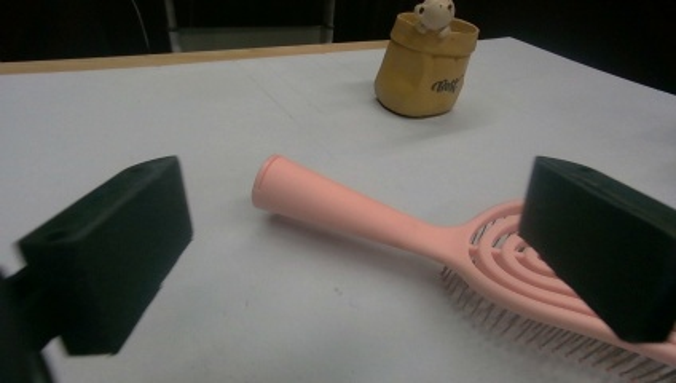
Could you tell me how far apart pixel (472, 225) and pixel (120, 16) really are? About 169.8 cm
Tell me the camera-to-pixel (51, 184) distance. About 19.9 cm
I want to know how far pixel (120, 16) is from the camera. About 138.2 cm
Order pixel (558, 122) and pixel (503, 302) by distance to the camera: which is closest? Pixel (503, 302)
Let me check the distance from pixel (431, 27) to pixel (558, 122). About 19.0 cm
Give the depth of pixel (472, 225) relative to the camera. About 17.2 cm
